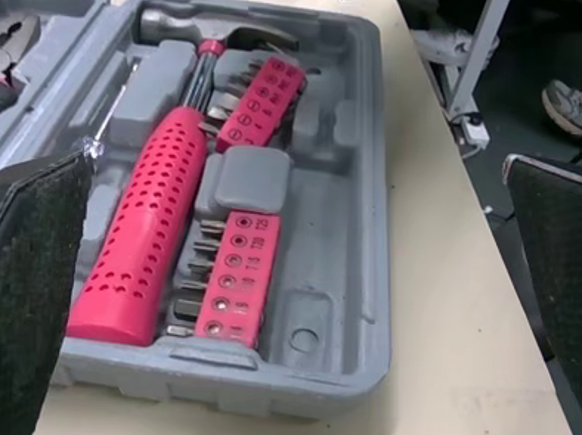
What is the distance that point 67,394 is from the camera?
0.157 metres

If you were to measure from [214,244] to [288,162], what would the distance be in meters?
0.041

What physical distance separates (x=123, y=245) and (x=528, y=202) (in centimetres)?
11.0

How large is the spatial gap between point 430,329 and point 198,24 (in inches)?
6.45

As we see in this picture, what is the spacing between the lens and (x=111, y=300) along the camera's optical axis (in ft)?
0.484

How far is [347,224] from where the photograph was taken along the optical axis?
196mm

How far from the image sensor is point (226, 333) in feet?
0.487

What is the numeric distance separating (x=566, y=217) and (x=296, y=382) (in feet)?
0.255

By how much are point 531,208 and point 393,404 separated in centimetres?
9.4

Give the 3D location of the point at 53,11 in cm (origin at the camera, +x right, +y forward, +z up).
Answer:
(-11.2, 26.6, 9.8)

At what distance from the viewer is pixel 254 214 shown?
17.6cm

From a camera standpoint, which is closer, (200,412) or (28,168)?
(28,168)

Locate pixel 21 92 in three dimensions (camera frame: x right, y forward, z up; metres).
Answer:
(-0.101, 0.212, 0.047)

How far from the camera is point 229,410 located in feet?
0.492

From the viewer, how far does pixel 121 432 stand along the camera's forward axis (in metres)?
0.153

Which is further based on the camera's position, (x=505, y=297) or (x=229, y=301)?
(x=505, y=297)

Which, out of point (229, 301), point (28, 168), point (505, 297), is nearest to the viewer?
point (28, 168)

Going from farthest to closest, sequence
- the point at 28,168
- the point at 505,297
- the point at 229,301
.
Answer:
the point at 505,297 → the point at 229,301 → the point at 28,168

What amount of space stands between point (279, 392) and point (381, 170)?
0.295ft

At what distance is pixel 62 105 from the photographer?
0.198 metres

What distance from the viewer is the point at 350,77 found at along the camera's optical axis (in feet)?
0.795

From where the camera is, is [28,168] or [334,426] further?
[334,426]

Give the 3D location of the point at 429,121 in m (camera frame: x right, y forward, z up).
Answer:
(0.065, 0.275, 0.046)
